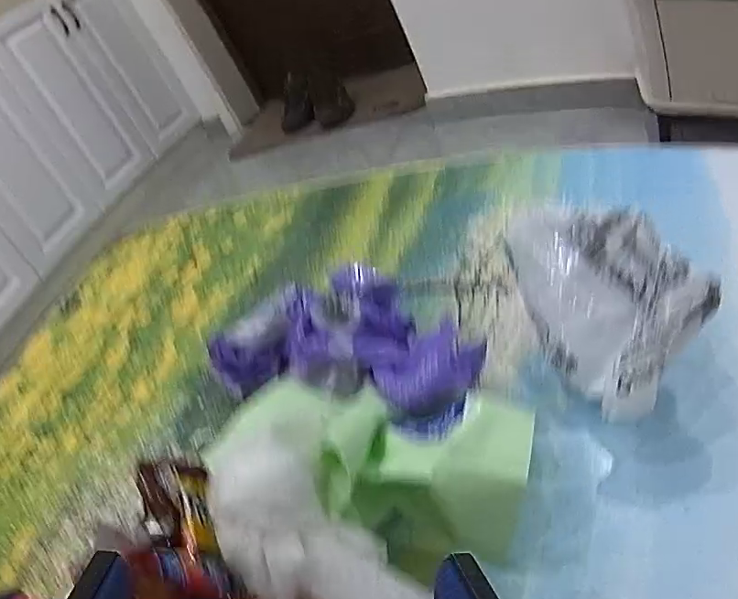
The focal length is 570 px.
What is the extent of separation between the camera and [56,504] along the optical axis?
247mm

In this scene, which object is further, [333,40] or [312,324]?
[333,40]

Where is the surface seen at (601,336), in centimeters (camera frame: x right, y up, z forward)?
(7.7, -0.9, 17.7)

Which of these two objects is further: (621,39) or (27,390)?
(621,39)

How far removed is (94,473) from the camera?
0.255 meters

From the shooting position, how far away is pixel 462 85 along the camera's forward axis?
1539mm

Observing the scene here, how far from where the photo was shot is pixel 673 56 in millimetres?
965

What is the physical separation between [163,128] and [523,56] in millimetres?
1476

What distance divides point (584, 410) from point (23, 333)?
1.823 m

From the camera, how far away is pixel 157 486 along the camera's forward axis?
184mm

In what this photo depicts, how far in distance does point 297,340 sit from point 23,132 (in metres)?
1.858

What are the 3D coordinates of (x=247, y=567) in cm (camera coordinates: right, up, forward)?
(-2.6, -5.9, 11.3)

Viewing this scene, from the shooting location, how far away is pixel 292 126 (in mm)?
1970

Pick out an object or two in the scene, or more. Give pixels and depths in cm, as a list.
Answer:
- printed white bag (607,306): 17.8 cm

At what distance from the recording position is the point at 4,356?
151.5 centimetres

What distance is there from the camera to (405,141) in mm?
1621

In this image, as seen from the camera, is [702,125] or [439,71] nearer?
[702,125]

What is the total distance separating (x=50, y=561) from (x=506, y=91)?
5.070 feet
